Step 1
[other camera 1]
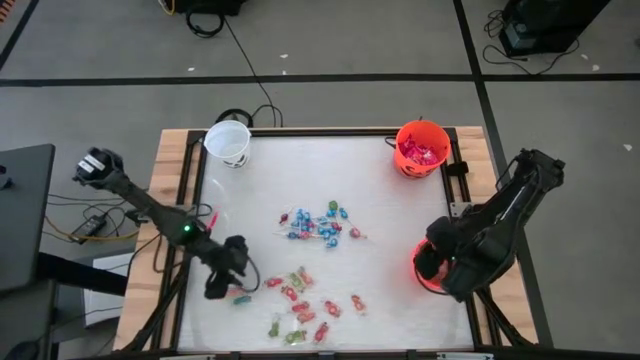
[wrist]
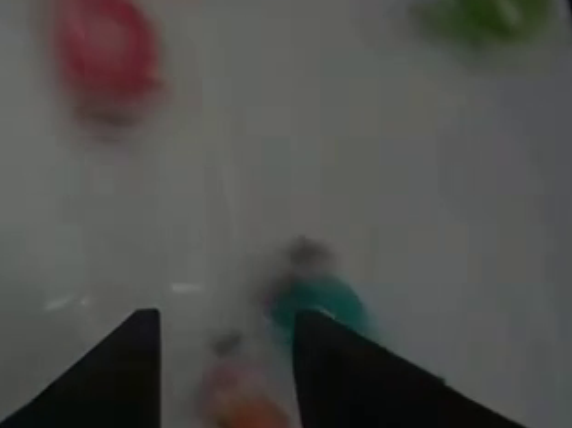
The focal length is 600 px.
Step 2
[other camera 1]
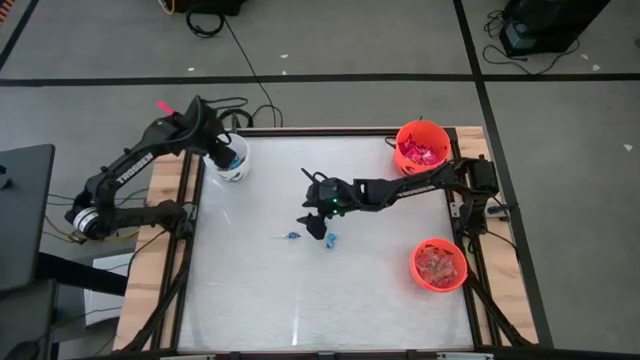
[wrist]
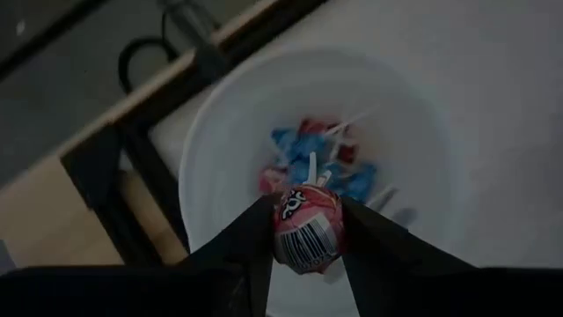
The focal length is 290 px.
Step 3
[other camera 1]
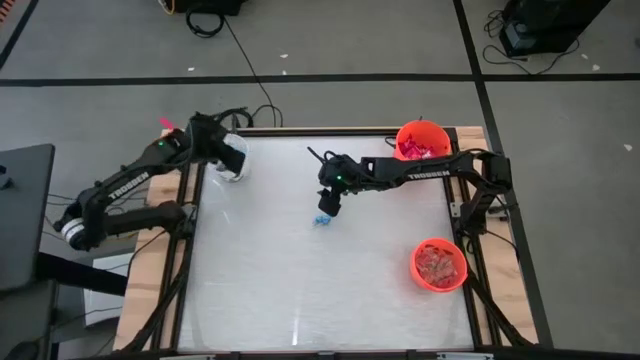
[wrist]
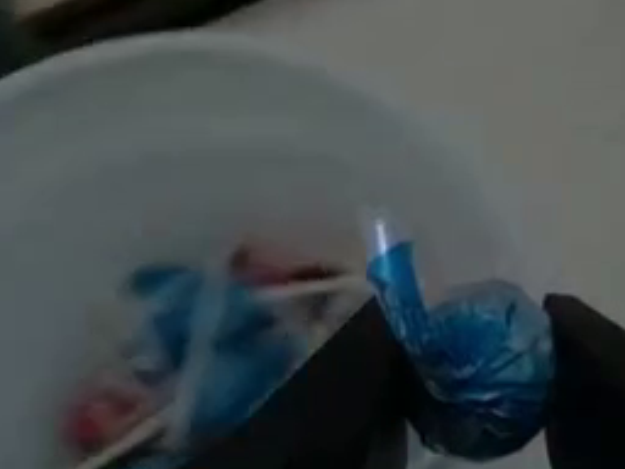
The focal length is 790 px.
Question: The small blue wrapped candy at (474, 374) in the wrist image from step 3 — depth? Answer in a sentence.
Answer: From where the picture was taken, the small blue wrapped candy at (474, 374) in the wrist image from step 3 is about 8.5 cm away.

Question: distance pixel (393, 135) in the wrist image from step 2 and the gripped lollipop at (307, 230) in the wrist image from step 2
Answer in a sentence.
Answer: The gripped lollipop at (307, 230) in the wrist image from step 2 lies at a distance from pixel (393, 135) in the wrist image from step 2 of about 20.3 cm.

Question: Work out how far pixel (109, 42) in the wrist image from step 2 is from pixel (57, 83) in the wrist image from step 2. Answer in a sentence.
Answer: A straight line from pixel (109, 42) in the wrist image from step 2 to pixel (57, 83) in the wrist image from step 2 would be 29.9 cm long.

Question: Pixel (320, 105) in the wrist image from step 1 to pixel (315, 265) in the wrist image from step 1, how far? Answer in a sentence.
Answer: From pixel (320, 105) in the wrist image from step 1 to pixel (315, 265) in the wrist image from step 1 it is 5.1 cm.

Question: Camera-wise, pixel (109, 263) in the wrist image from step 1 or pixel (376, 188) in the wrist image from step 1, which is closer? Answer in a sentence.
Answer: In the depth comparison of pixel (109, 263) in the wrist image from step 1 and pixel (376, 188) in the wrist image from step 1, the closer one is pixel (109, 263) in the wrist image from step 1.

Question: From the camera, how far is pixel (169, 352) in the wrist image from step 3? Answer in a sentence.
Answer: Pixel (169, 352) in the wrist image from step 3 sits 24.0 cm from the camera.

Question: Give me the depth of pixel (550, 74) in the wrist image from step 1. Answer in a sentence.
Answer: The camera sees pixel (550, 74) in the wrist image from step 1 at a depth of 24.8 cm.

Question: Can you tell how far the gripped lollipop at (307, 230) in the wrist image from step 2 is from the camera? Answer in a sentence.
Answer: The camera's distance to the gripped lollipop at (307, 230) in the wrist image from step 2 comes out to 8.4 cm.

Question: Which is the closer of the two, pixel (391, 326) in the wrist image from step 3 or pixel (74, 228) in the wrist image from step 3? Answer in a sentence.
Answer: Of pixel (391, 326) in the wrist image from step 3 and pixel (74, 228) in the wrist image from step 3, nearest the camera position is pixel (391, 326) in the wrist image from step 3.

